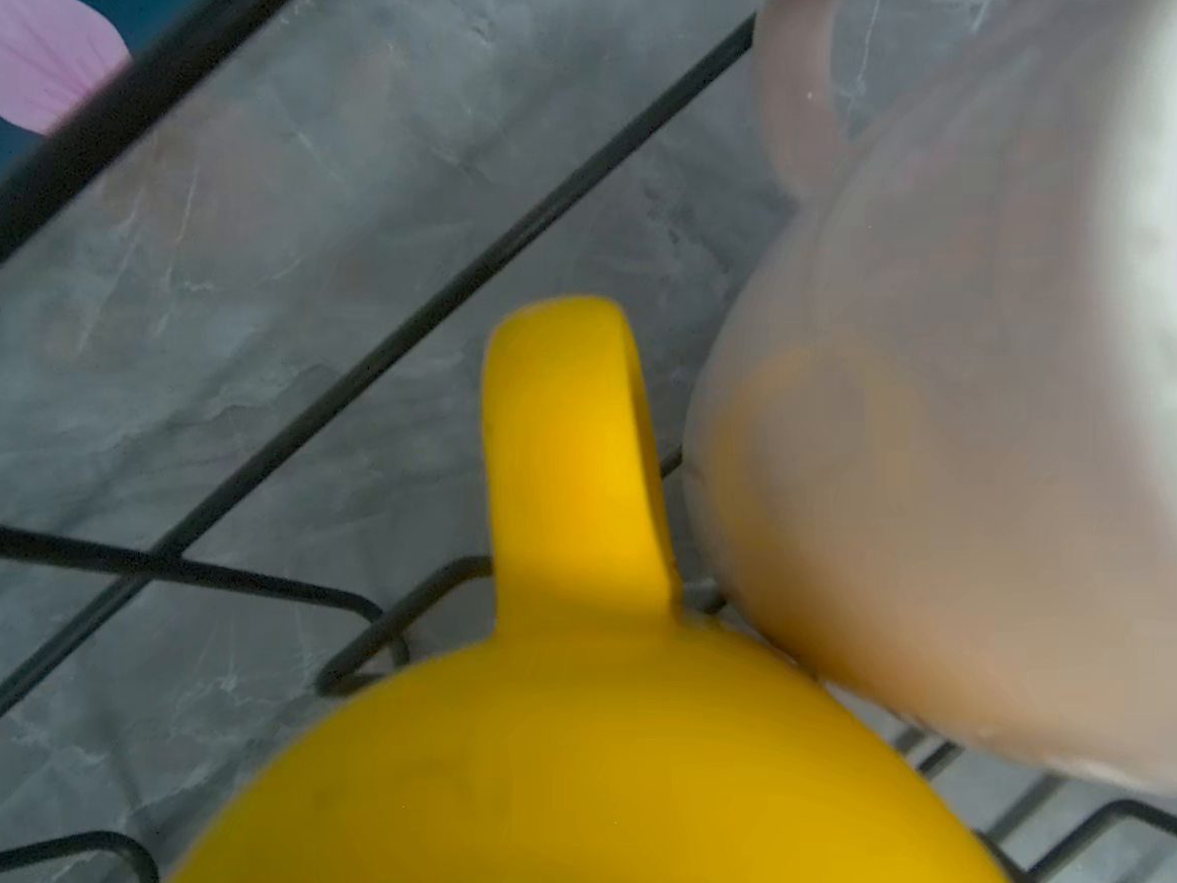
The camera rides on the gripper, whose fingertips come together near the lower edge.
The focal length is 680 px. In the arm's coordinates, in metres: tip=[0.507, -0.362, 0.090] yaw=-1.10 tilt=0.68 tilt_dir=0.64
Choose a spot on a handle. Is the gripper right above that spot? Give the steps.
Handle: pixel (585, 564)
Going straight down, the gripper lands at: (664, 777)
Error right in the image: about 0.000 m
Error up in the image: about 0.037 m
Image right, in the arm's axes = (cos(yaw), sin(yaw)) = (cos(-1.10), sin(-1.10)) = (0.454, -0.891)
Image up, in the arm's axes = (-sin(yaw), cos(yaw)) = (0.891, 0.454)
Move = error right * image right + error up * image up = 0.000 * (0.454, -0.891) + 0.037 * (0.891, 0.454) = (0.033, 0.017) m
Goal = tip + move = (0.507, -0.362) + (0.033, 0.017) = (0.540, -0.345) m
Distance to move = sqrt(0.033^2 + 0.017^2) = 0.037 m
Lined up (within 0.02 m)? 0.037 >= 0.02, so no
